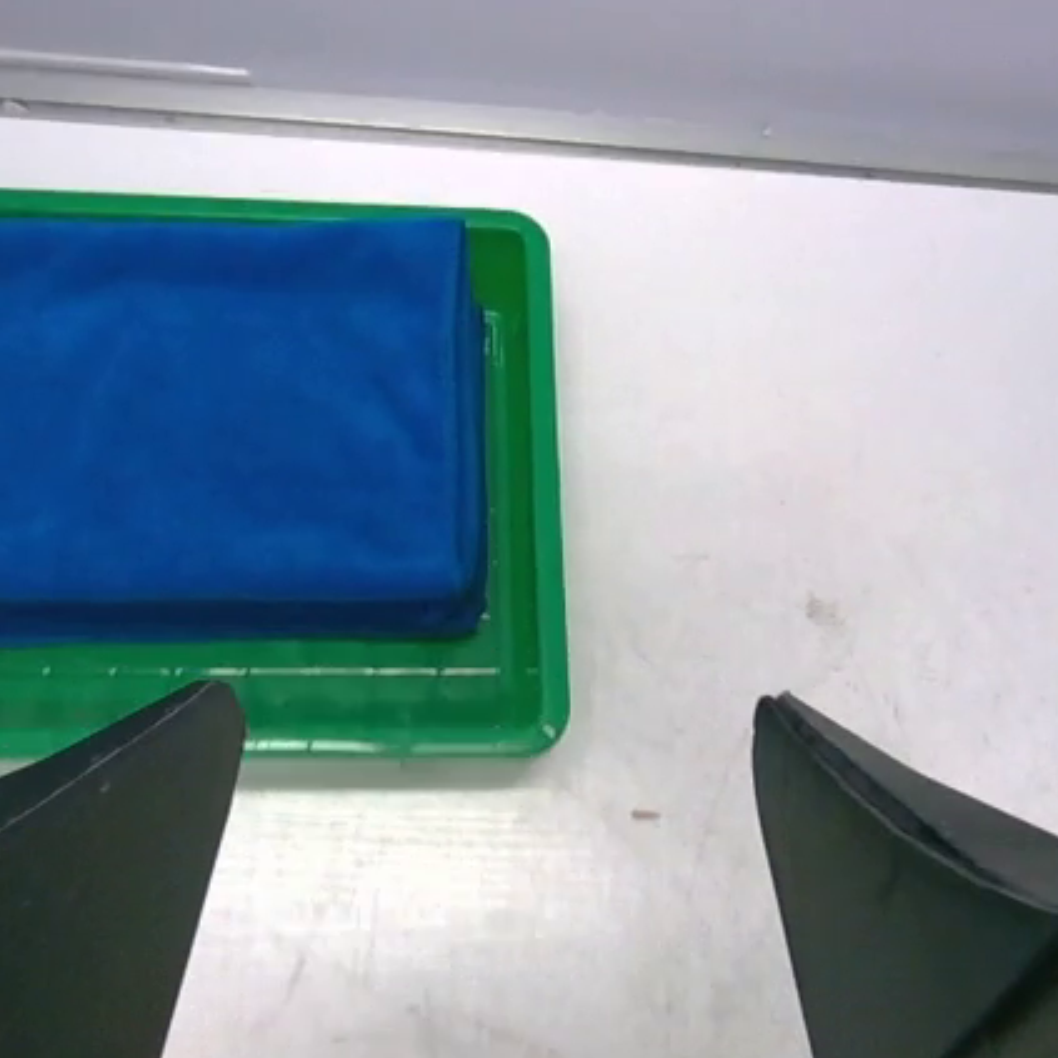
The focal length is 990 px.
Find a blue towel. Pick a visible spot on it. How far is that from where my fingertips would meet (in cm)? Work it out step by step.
Where the fingertips would meet: at (491, 712), depth ≈ 14.9 cm
Blue towel: at (16, 431), depth ≈ 39.6 cm
Ahead = object depth - fingertip depth = 39.6 - 14.9 = 24.7 cm
Right of the fingertips ≈ -20.2 cm
Down from the fingertips ≈ -8.5 cm
Total distance = √(ahead² + right² + down²) = √(24.7² + (-20.2)² + (-8.5)²) = 33.0 cm
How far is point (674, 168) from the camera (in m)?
0.549
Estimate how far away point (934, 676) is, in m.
0.461
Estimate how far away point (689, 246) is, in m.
0.531
